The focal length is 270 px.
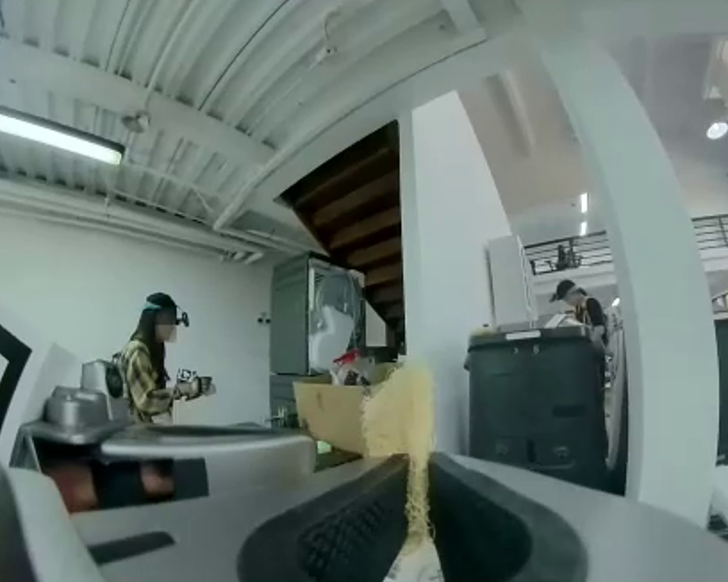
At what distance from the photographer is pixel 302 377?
1697 millimetres

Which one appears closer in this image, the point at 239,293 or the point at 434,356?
the point at 434,356

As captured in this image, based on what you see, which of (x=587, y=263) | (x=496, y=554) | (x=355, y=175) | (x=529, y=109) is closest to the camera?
(x=496, y=554)

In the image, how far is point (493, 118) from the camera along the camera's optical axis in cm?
281.4

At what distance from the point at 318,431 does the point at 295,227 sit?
2.195m

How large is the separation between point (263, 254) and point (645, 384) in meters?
3.479

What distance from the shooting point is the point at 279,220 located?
277.1cm

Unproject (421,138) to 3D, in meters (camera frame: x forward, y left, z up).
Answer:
(1.509, -0.316, 0.927)

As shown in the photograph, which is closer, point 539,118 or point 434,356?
point 434,356

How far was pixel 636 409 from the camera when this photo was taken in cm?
44.6

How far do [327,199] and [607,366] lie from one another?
2.389 m

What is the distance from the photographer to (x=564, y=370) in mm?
782

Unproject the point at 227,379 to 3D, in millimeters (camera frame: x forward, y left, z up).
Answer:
(2942, 1601, -971)

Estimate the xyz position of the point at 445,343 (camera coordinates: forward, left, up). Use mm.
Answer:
(1262, -395, -258)

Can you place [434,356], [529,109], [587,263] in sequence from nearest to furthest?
[434,356]
[529,109]
[587,263]

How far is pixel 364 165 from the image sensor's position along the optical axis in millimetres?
1973

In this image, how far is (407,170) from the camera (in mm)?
1372

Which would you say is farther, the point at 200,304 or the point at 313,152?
the point at 200,304

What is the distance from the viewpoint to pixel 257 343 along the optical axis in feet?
10.924

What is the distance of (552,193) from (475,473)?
5.221 metres

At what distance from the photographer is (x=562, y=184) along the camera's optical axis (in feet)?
11.727

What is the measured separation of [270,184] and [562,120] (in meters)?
3.439

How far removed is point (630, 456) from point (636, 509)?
35.84 inches
